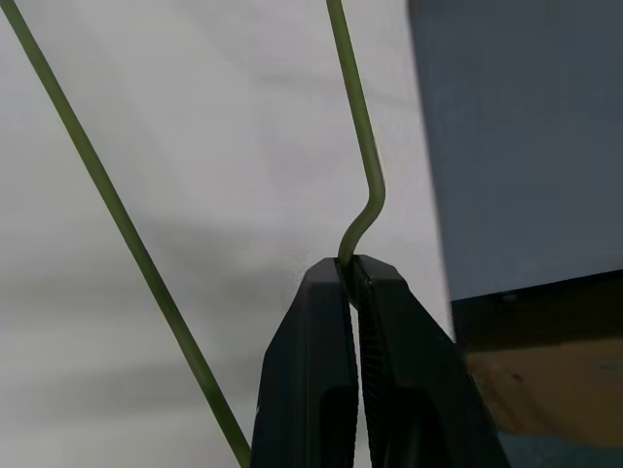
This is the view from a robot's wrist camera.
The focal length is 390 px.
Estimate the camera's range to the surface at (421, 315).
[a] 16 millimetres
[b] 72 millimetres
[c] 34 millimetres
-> [b]
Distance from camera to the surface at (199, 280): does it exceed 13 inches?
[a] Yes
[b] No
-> [b]
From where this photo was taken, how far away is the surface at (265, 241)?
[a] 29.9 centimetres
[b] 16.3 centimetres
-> [b]
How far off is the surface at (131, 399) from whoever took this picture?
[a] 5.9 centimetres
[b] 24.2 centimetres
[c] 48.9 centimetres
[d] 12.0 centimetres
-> [d]
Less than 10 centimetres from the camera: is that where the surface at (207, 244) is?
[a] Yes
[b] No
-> [b]
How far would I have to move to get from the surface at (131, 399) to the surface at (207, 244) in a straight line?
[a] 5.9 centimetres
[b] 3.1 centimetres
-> [a]
